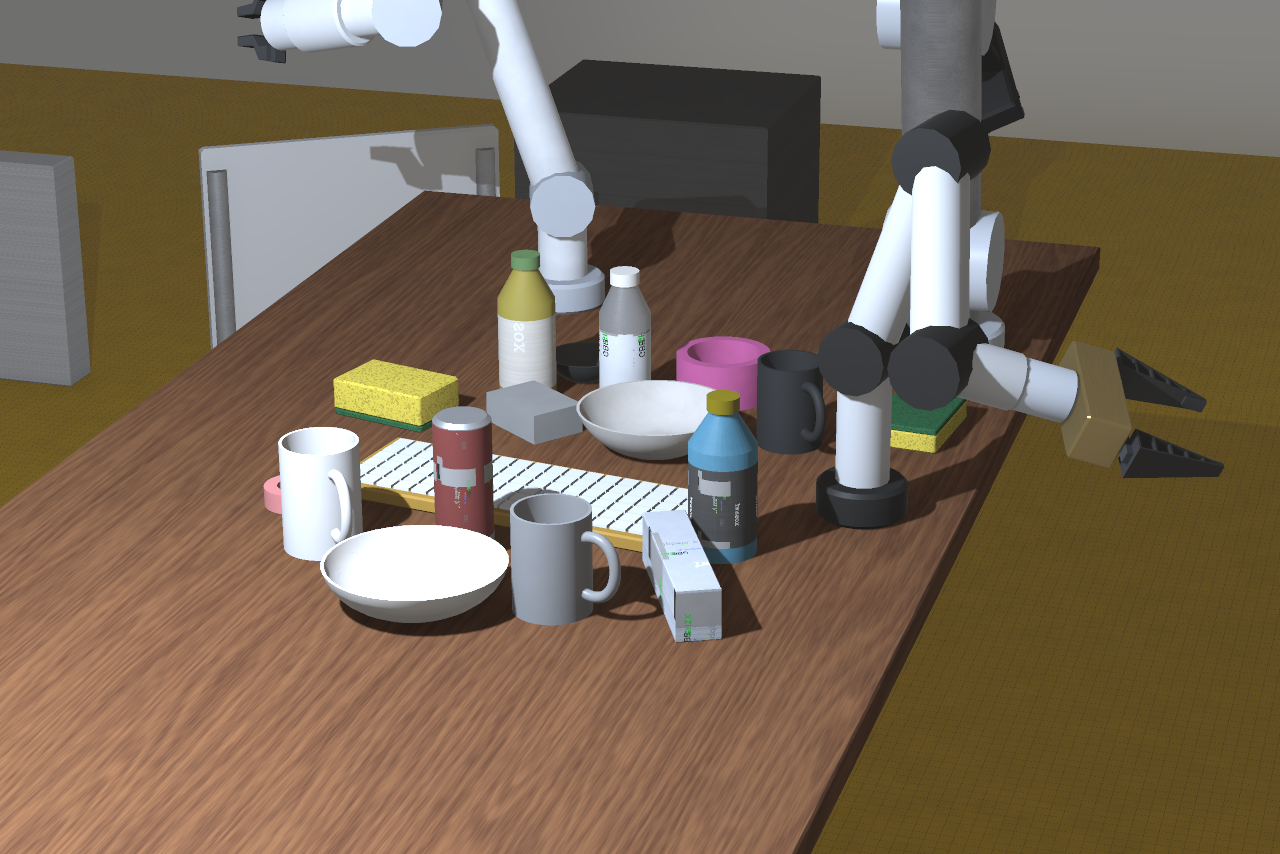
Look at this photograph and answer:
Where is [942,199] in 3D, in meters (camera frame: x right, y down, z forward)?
(0.262, -0.197, 2.414)

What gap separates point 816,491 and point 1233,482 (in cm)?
248.7

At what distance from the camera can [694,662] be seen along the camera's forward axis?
2322 millimetres

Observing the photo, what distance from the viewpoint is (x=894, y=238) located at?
2483 mm

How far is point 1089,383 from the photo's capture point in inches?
93.73

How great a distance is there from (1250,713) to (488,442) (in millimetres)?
1957

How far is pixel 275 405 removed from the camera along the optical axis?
2.89m

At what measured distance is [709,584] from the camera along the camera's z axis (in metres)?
2.35

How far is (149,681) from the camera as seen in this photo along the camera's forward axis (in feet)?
7.52

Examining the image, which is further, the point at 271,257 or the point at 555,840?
the point at 271,257

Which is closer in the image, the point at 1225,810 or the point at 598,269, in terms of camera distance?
the point at 598,269

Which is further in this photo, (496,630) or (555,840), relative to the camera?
(496,630)

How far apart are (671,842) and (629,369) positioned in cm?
88.0

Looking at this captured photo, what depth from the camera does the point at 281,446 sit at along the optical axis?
250.6cm

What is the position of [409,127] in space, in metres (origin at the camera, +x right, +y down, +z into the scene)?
(-0.596, -0.774, 7.213)

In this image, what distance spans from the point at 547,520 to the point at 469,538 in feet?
0.29

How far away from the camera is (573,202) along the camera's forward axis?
3.12m
